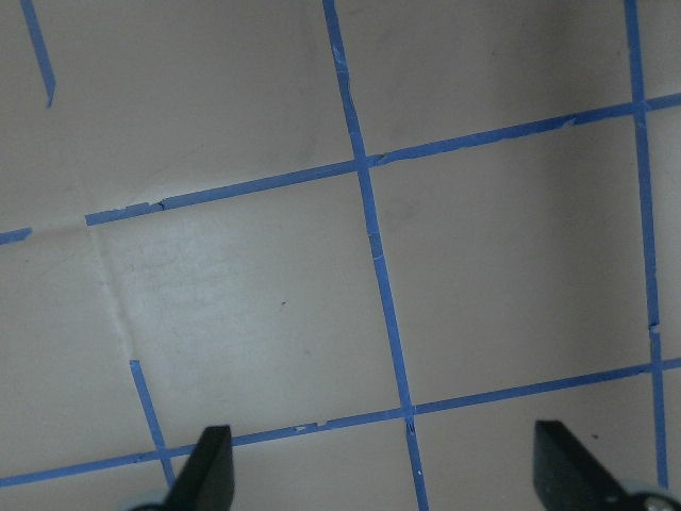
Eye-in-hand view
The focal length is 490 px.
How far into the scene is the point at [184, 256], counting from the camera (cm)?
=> 44.6 centimeters, roughly.
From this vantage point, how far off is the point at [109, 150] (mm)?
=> About 426 millimeters.
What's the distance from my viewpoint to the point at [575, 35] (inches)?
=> Roughly 15.8 inches.
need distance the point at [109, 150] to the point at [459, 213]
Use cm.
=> ~30.8 centimeters
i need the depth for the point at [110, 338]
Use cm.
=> 46.4 centimeters from the camera.
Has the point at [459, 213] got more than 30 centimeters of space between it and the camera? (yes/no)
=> Yes.
